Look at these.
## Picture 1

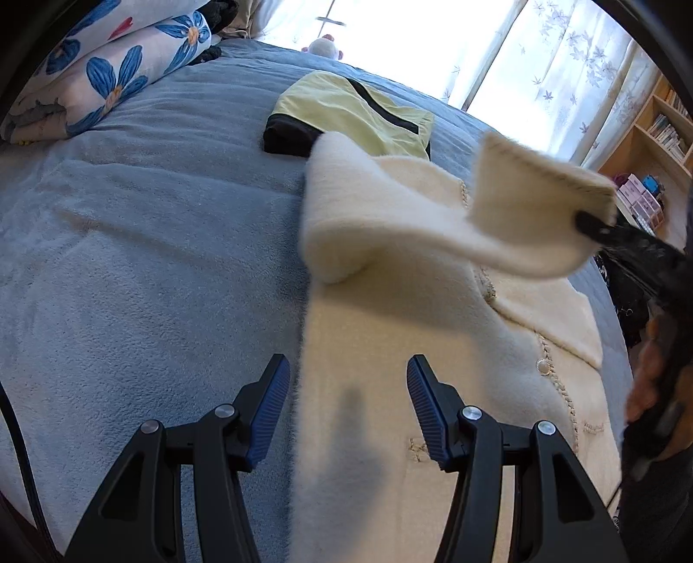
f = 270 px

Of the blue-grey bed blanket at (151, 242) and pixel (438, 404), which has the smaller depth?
Pixel (438, 404), by the look of it.
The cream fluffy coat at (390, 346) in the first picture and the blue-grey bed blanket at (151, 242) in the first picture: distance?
Around 21.8 cm.
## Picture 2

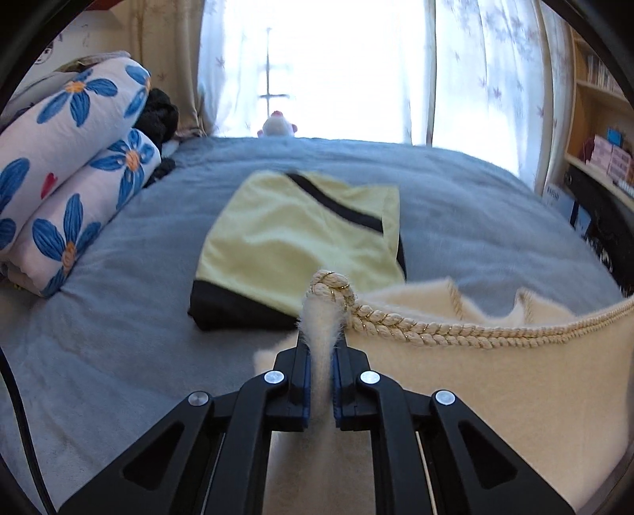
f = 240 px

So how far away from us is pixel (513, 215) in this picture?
Looks like 49.4 cm.
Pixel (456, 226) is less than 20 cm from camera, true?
No
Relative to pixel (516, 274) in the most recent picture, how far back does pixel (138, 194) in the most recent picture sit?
Pixel (138, 194) in the most recent picture sits 21.4 cm further back.
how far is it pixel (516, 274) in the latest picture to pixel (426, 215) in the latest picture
That's roughly 21.8 cm.
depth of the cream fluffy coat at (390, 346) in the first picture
Somewhere near 19.9 cm.
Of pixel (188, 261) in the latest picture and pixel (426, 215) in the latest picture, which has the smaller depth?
The closer one is pixel (188, 261) in the latest picture.
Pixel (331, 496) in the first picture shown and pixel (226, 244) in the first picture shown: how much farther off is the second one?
Depth difference is 9.0 cm.
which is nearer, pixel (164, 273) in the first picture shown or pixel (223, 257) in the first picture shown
It looks like pixel (164, 273) in the first picture shown is nearer.
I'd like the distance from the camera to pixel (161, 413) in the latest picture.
Roughly 17.1 cm from the viewpoint.
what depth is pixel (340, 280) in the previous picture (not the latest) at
The depth is 21.6 cm.
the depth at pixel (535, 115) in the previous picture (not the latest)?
Roughly 91.2 cm.
